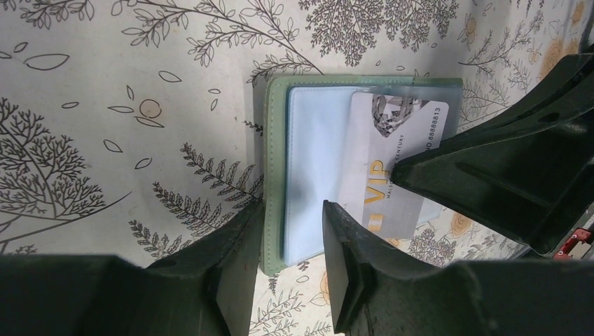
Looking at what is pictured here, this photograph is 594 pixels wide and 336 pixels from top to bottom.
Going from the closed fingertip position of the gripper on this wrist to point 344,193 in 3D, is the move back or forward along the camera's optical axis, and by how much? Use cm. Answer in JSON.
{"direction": "forward", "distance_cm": 2.5}

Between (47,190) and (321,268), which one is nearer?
(47,190)

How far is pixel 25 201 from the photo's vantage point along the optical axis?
101 millimetres

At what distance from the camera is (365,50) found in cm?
16.1

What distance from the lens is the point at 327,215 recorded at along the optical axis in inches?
5.01

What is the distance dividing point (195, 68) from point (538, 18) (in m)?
0.291

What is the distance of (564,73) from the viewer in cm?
16.1

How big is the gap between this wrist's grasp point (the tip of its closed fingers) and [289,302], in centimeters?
7.1

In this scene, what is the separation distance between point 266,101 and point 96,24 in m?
0.066

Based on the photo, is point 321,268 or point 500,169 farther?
point 321,268

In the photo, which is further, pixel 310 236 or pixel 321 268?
pixel 321 268

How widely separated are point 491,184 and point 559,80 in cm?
6.5

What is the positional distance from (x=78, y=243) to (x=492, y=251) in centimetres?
39.1

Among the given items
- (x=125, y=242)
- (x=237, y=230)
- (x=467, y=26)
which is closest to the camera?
(x=237, y=230)

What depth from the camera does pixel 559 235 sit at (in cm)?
14.8

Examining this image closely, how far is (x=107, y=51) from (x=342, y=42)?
103 mm

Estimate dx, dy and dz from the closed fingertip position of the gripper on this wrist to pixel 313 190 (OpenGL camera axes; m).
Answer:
(0.010, 0.009, -0.010)

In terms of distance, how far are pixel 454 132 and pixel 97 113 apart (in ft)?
0.704

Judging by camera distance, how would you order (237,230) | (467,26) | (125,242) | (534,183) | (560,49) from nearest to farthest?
1. (237,230)
2. (125,242)
3. (534,183)
4. (467,26)
5. (560,49)

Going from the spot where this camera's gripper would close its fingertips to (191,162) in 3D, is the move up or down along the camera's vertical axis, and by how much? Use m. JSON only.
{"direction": "up", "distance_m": 0.023}

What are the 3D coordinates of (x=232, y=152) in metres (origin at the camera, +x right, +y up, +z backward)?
(-0.030, 0.008, -0.136)

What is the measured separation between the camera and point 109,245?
0.389 ft

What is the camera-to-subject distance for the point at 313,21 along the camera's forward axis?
13.9 centimetres

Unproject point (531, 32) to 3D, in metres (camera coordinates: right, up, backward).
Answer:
(0.196, 0.117, -0.251)

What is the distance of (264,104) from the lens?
0.449ft

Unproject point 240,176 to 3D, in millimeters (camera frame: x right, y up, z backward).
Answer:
(-27, -2, -142)

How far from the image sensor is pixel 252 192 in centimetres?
14.8
